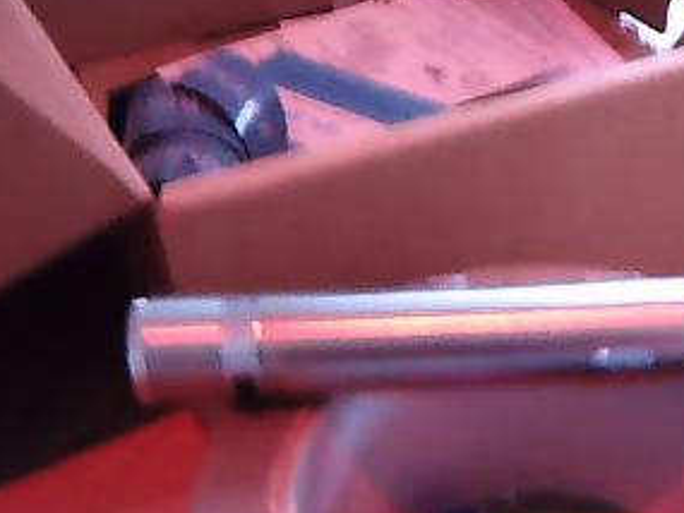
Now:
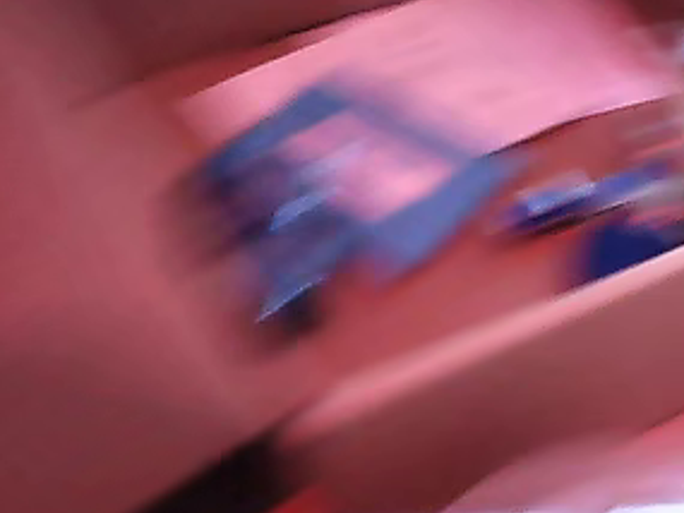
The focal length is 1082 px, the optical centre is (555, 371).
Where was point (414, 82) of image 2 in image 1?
[357, 60]
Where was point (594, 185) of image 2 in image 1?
hidden
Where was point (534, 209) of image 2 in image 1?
hidden
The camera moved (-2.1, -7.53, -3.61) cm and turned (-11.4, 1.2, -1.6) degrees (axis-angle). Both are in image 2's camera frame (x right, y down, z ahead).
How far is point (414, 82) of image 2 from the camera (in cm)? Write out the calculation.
Same point in image 1: (357, 60)
Lens distortion: small
Corrected for the turn = (357, 60) rotated by (11.4, -1.2, 1.6) degrees = (329, -199)
Shift in y = -199 - 82 = -281 px
Pixels from centre = -199 - 371 = -570 px
Depth = (focal length · move down - pixels from centre · move ahead) / shift = (1082 · (-7.53) - (-570) · (-3.61)) / (-281) = (-8147.46 - 2057.7) / (-281) = -10205.16 / (-281) = 36.3 cm
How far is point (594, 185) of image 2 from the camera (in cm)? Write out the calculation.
Same point in image 1: hidden, so can't triangulate
Depth by eye ≈ 34.3 cm
